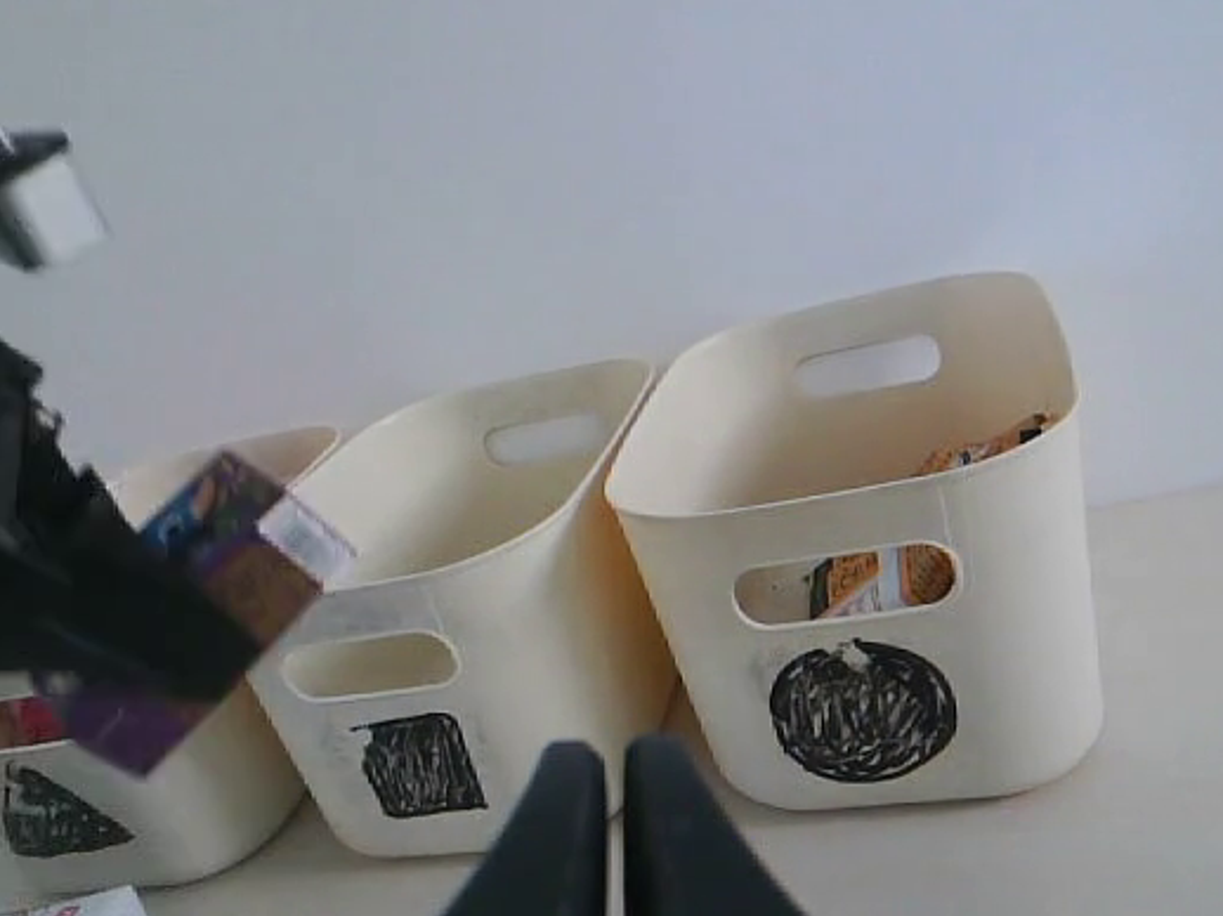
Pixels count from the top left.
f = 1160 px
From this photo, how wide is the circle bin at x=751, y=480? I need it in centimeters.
15.6

